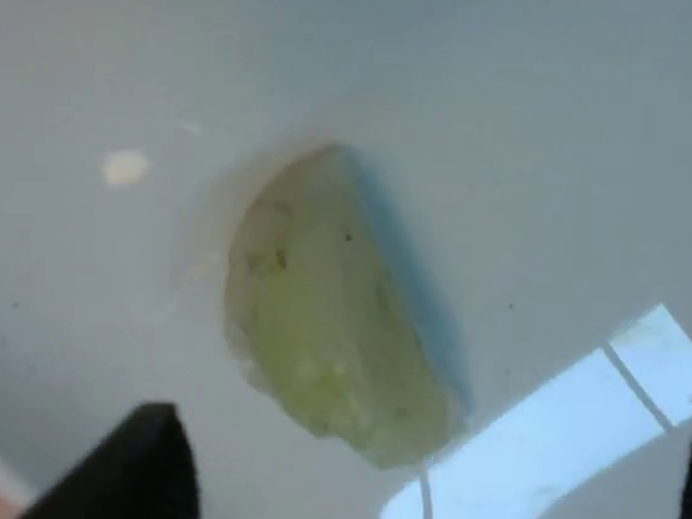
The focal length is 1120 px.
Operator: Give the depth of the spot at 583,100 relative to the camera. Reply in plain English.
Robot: The spot at 583,100 has a depth from the camera of 18.0 cm.
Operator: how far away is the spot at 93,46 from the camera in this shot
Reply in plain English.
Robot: The spot at 93,46 is at a depth of 16.7 cm.
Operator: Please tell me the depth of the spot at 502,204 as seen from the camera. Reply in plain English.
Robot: From the viewpoint of this photo, the spot at 502,204 is 18.7 cm away.
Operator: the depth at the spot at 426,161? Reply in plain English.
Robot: The distance from the camera to the spot at 426,161 is 18.2 cm.
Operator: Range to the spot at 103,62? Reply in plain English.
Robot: The camera sees the spot at 103,62 at a depth of 16.9 cm.
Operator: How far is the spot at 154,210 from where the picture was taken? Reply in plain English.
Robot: The camera sees the spot at 154,210 at a depth of 18.1 cm.
